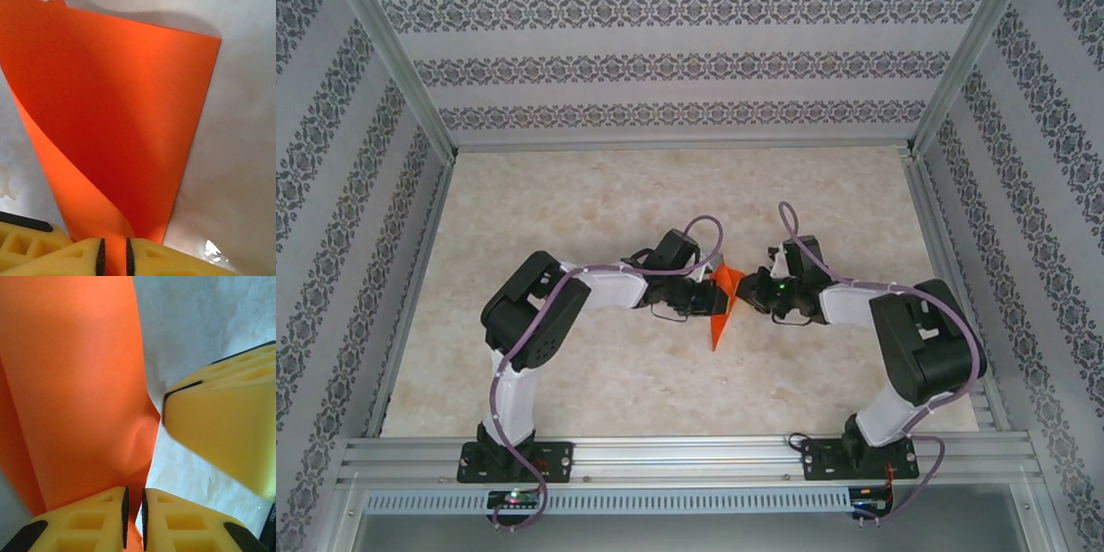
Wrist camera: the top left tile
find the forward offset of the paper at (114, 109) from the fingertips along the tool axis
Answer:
Close to 0.034 m.
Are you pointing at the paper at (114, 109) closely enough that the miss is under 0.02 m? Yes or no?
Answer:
no
